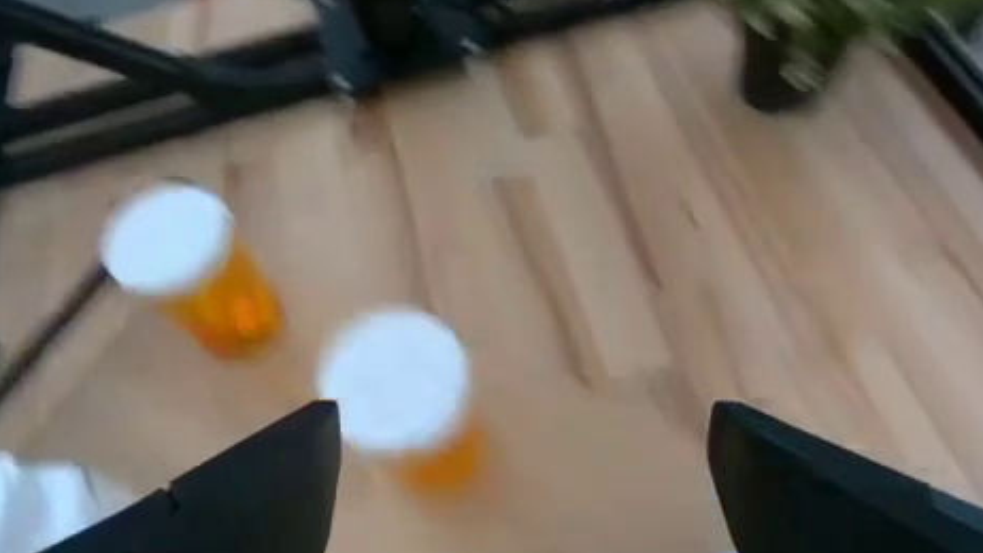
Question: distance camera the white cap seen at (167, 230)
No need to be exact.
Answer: About 24 cm.

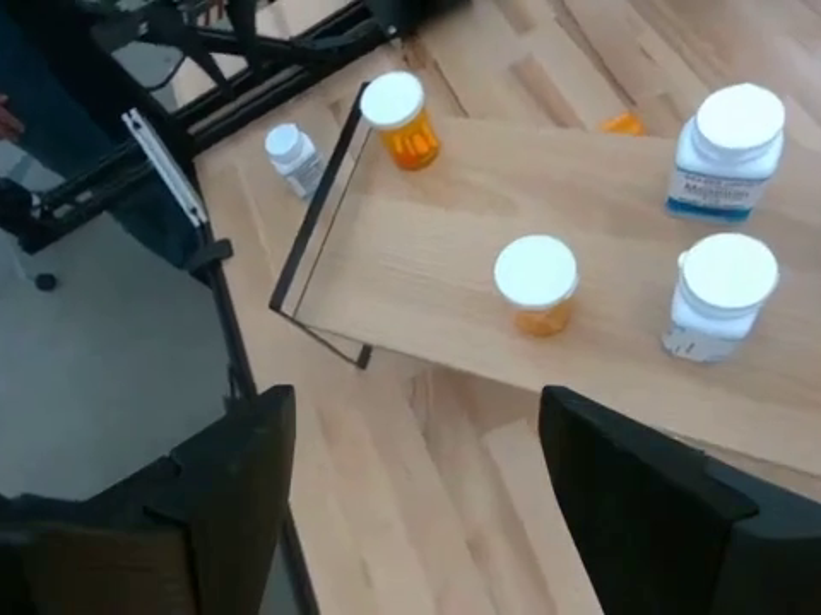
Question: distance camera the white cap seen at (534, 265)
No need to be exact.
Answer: About 31 cm.

